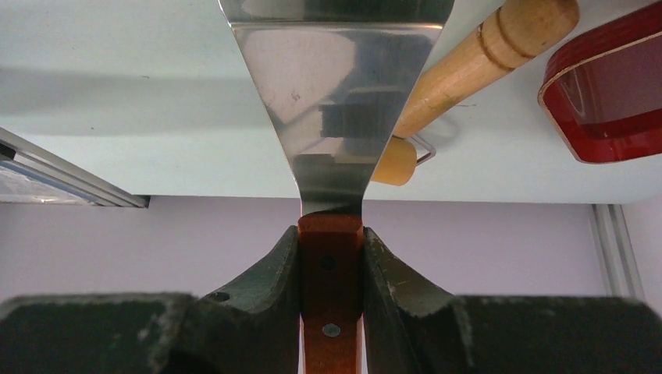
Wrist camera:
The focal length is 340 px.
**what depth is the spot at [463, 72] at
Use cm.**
17.5 cm.

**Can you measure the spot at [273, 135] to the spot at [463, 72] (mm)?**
176 mm.

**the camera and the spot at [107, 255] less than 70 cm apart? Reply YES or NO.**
YES.

